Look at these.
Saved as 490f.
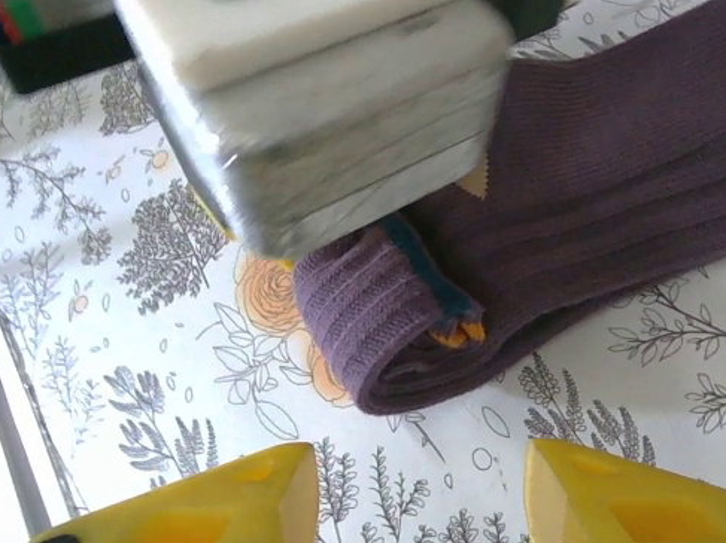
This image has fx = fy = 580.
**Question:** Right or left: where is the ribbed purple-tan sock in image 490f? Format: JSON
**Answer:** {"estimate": "right"}

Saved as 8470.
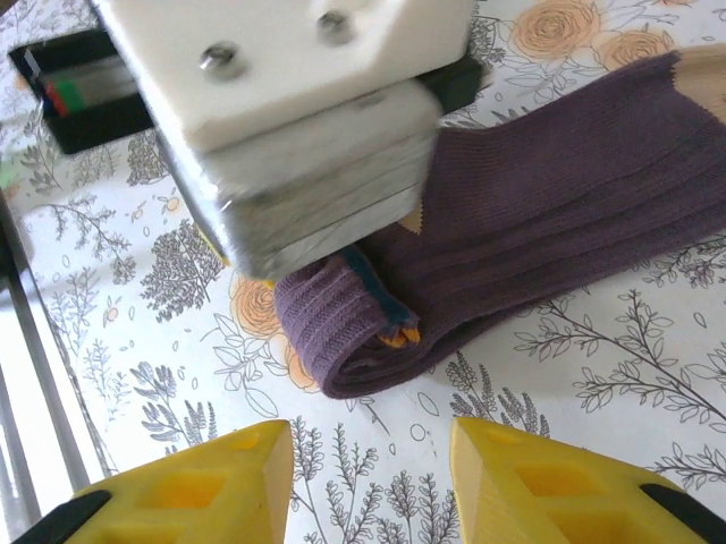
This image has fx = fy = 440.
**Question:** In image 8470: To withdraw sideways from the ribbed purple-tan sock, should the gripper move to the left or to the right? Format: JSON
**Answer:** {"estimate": "left"}

